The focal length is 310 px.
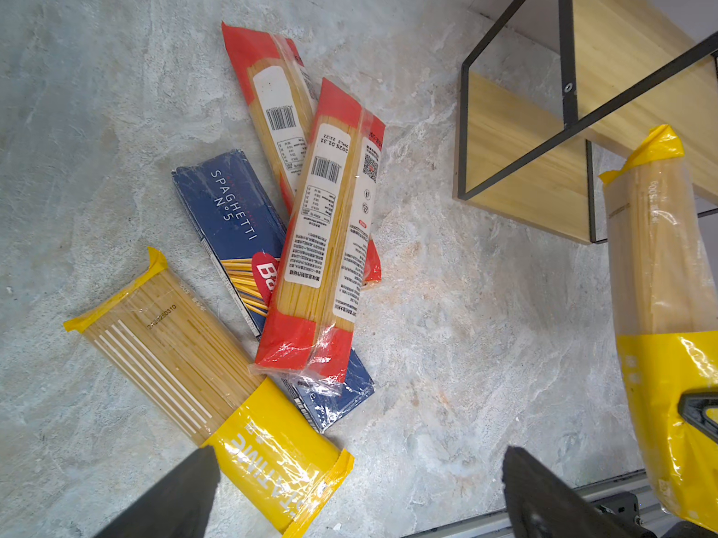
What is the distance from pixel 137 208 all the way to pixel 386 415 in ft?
1.065

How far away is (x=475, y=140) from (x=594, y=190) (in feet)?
0.969

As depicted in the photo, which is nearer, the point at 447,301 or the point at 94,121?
the point at 94,121

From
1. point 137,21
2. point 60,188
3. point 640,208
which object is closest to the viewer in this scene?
point 640,208

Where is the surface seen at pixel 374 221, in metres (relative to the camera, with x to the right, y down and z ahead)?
(0.019, -0.055, 0.390)

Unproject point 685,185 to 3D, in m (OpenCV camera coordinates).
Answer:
(0.267, -0.064, 0.250)

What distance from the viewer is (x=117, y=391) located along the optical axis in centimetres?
26.4

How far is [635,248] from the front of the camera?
255 millimetres

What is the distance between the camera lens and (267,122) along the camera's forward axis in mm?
326

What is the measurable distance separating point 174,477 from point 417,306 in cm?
33.9

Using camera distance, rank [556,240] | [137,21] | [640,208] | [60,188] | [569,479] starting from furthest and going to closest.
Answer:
[556,240] > [569,479] > [137,21] > [60,188] > [640,208]

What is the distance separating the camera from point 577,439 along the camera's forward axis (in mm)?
460

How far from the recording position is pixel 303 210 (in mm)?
300

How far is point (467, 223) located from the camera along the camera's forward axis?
0.447 m

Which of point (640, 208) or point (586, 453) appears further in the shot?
point (586, 453)

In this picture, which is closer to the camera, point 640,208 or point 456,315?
point 640,208

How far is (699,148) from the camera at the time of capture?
0.369m

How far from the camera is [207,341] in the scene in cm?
27.4

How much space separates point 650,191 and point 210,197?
378 millimetres

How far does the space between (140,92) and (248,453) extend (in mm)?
339

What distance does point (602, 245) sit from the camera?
56.3 cm

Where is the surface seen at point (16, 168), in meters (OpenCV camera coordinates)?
(-0.288, -0.080, 0.266)

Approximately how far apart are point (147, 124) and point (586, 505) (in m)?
0.399
